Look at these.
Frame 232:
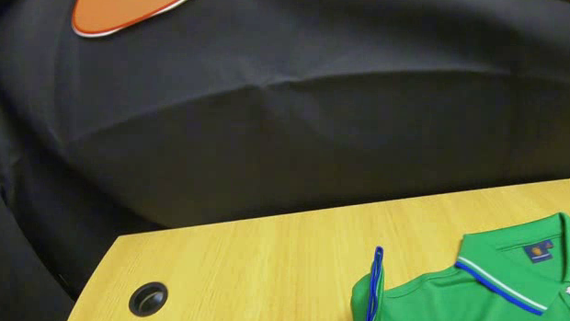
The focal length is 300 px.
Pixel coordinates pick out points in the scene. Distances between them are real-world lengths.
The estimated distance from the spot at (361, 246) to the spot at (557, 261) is 210 millimetres.
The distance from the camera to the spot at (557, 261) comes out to 174 millimetres.
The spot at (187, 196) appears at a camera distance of 388 millimetres.
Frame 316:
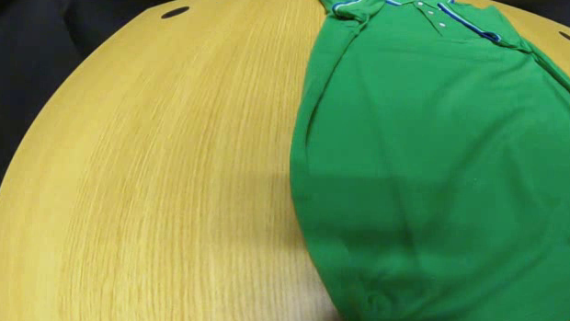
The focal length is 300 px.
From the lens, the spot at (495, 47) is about 281 millimetres away.
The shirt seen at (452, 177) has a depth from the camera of 157 millimetres.
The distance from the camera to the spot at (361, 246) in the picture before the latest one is 282 millimetres.
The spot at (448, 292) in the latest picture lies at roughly 113 millimetres from the camera.
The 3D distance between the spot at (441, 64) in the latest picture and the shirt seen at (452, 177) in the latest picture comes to 156 millimetres.
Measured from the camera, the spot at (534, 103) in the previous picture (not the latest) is 276 millimetres away.
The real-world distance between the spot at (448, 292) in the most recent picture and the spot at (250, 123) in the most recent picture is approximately 176 millimetres.
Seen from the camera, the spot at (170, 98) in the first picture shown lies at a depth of 337 millimetres.
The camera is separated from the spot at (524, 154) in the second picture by 163 millimetres.
